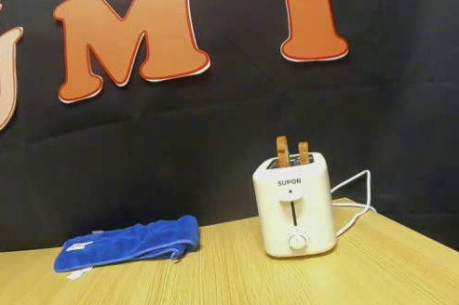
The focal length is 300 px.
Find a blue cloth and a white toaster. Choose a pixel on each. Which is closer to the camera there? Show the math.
Blue cloth: at (162, 239), depth ≈ 54.5 cm
White toaster: at (294, 206), depth ≈ 42.6 cm
Comparison: 42.6 < 54.5
Answer: white toaster
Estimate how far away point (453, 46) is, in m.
0.49
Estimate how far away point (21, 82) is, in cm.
54.2
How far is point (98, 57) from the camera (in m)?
0.55
